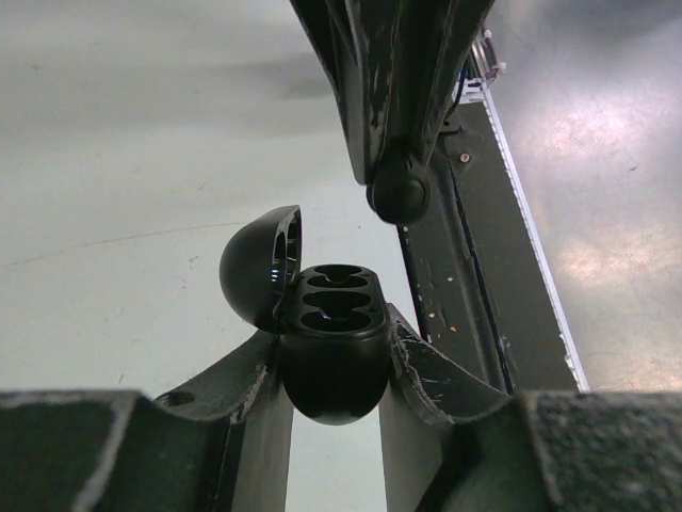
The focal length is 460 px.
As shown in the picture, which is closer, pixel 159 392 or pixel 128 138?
pixel 159 392

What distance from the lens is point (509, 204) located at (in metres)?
0.442

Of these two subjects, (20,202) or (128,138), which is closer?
(20,202)

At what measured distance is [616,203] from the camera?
1.499 ft

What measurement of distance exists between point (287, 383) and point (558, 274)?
398 millimetres

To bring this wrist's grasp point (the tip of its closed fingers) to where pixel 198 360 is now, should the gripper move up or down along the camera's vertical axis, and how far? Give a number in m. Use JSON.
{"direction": "down", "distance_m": 0.064}

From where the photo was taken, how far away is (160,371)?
35.9 cm

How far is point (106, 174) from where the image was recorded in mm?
419

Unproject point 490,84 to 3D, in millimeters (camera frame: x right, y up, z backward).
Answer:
(164, 188, -500)

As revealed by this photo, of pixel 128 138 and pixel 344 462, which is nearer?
pixel 344 462

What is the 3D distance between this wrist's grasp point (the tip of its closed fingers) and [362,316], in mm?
40

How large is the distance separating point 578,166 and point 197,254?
1.268 feet

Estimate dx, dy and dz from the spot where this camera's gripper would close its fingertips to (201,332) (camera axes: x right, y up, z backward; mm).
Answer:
(-113, -43, -224)

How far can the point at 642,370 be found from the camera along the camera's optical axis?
1.289ft

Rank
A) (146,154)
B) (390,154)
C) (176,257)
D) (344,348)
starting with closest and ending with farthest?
(344,348)
(390,154)
(176,257)
(146,154)

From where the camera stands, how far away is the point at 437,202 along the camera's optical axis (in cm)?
43.8

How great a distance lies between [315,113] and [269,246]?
15.56 inches

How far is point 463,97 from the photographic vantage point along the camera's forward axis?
48.9cm

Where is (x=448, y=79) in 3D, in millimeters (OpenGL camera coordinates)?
(25, 41, -106)

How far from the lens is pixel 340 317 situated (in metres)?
0.103

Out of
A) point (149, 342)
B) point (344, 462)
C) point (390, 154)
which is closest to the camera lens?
point (390, 154)

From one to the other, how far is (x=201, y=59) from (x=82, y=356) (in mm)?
315

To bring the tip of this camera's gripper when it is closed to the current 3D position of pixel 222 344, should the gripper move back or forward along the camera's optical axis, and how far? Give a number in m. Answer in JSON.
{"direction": "forward", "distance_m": 0.223}

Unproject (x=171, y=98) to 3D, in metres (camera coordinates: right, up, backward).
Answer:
(-0.170, 0.157, -0.457)

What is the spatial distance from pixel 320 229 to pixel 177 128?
17.4 cm

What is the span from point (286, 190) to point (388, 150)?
0.320 metres

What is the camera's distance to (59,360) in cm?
35.5
